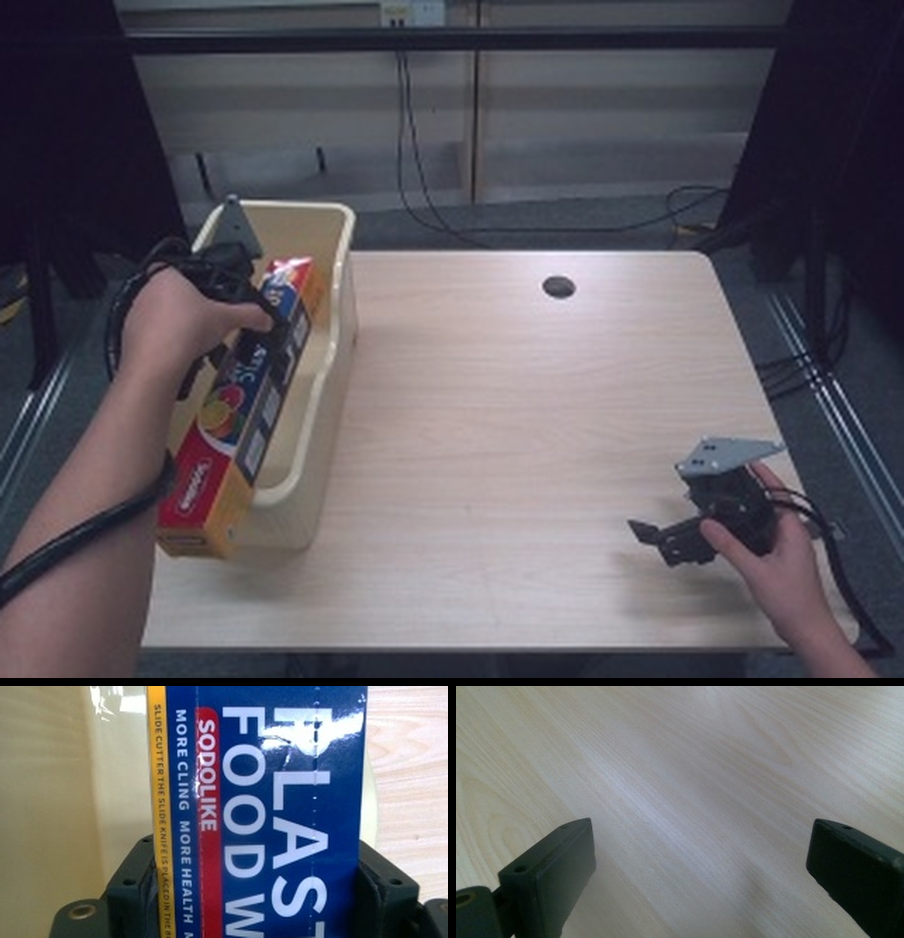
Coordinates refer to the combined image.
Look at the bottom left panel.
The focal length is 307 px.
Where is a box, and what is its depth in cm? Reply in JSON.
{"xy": [264, 835], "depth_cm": 7.8}
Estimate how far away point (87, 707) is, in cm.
23.7
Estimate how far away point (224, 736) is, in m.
0.07
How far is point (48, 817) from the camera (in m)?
0.18
